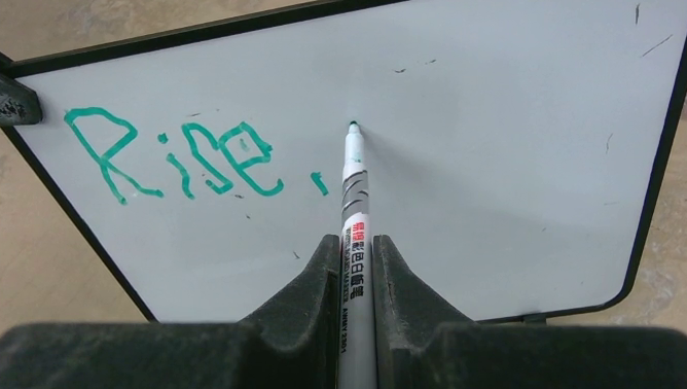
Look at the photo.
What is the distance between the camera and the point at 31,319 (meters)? 0.370 m
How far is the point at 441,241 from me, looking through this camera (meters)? 0.240 m
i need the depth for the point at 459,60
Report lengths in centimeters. 18.0 cm
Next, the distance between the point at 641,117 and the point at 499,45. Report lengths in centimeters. 7.6 cm
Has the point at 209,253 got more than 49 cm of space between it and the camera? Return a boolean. false
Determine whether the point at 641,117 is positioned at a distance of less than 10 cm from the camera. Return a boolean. false
